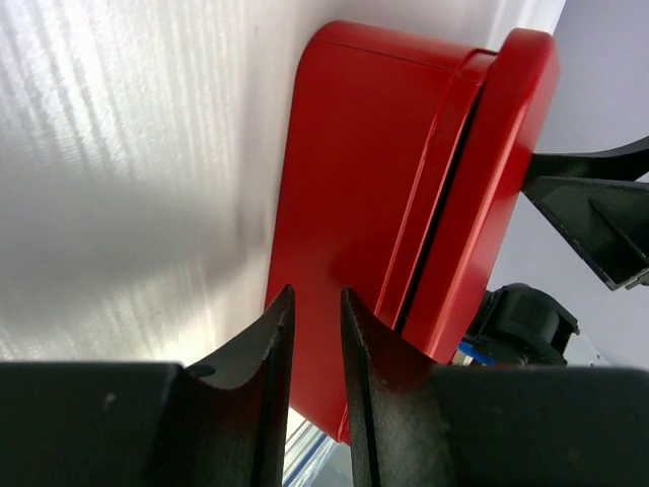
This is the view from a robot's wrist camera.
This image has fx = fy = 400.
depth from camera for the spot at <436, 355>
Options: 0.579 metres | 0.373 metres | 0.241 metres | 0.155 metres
0.155 metres
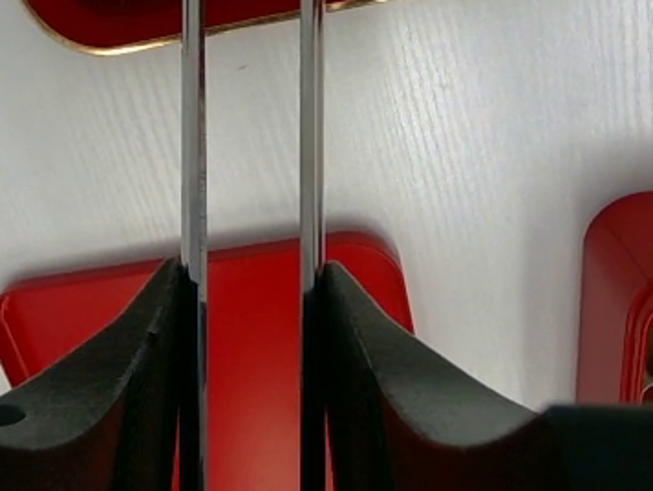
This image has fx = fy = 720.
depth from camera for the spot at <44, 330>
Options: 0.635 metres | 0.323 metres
0.323 metres
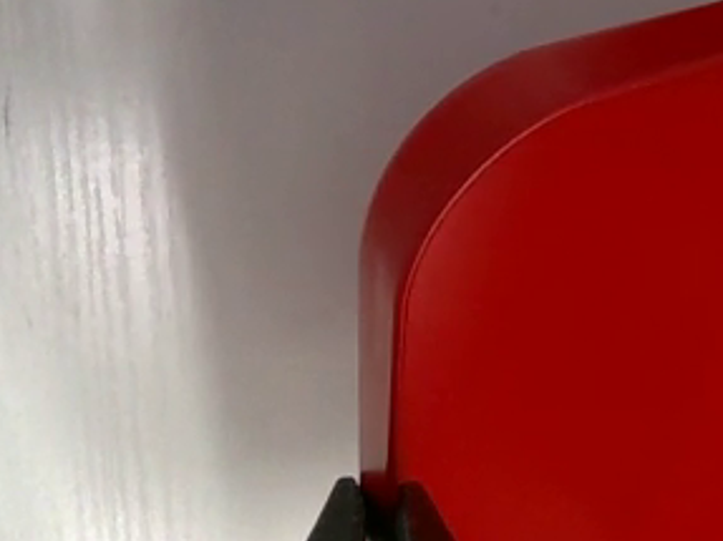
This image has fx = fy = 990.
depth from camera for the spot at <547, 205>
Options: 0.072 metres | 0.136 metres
0.136 metres
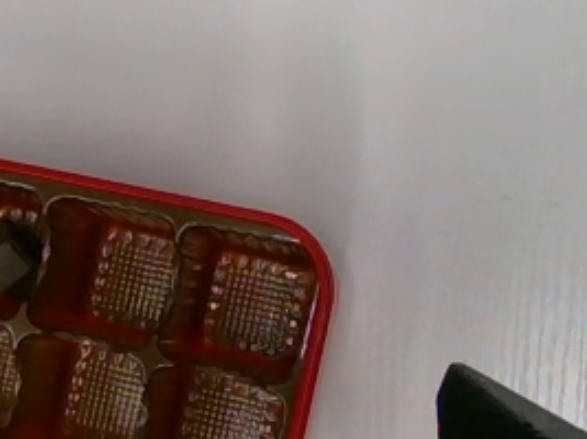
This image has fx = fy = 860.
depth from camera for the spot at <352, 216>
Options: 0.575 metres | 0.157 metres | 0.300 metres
0.300 metres
